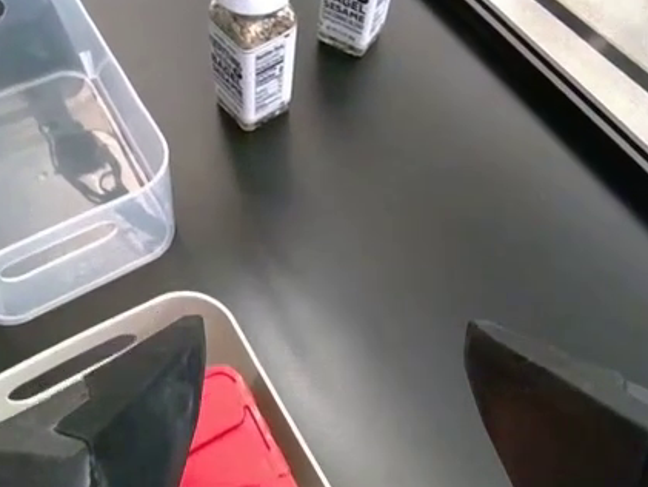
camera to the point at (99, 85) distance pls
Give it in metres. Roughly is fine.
0.37 metres.
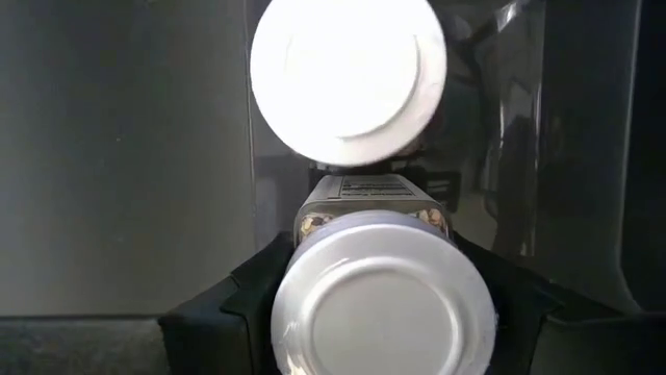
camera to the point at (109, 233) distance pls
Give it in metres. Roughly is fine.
0.21 metres.
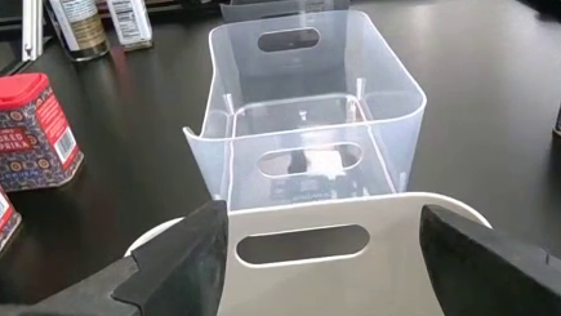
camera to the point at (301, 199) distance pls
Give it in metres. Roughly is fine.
0.26 metres.
